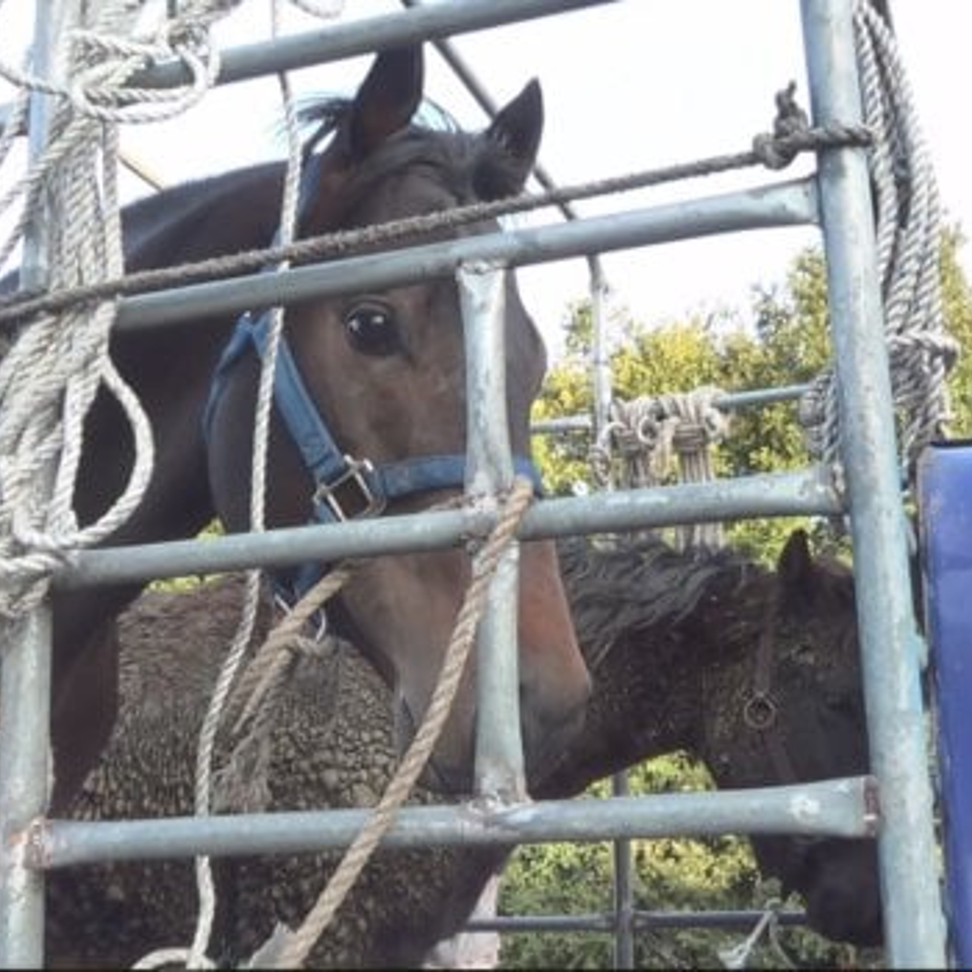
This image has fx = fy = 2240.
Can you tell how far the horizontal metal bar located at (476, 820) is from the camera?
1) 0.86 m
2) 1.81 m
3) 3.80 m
2
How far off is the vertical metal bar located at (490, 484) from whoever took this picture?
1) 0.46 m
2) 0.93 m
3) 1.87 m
3
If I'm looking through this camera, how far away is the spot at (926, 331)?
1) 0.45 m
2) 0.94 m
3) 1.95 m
3
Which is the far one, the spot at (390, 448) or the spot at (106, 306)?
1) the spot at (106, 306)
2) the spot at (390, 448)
2
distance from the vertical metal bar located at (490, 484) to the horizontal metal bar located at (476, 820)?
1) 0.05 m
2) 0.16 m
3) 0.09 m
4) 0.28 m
4
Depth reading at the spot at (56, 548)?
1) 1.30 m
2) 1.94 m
2
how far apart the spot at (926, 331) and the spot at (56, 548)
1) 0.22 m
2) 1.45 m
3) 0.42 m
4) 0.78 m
4
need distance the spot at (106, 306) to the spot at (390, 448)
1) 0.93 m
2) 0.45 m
2
